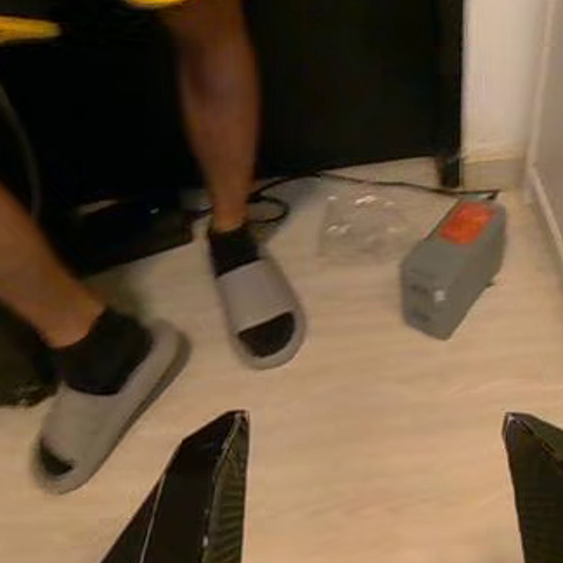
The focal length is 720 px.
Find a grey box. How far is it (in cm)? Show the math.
Position in the image: (454, 267)
Edges: (407, 323), (500, 203)
Size in pixels = √((500 - 407)² + (323 - 203)²) = 152 px
Actual size ≈ 20.2 cm
Depth = focal length × actual size / size in pixels = 720 × 20.2 / 152 = 95.7 cm
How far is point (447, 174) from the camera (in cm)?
110.7
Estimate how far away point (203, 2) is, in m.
0.73
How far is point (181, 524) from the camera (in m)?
0.08
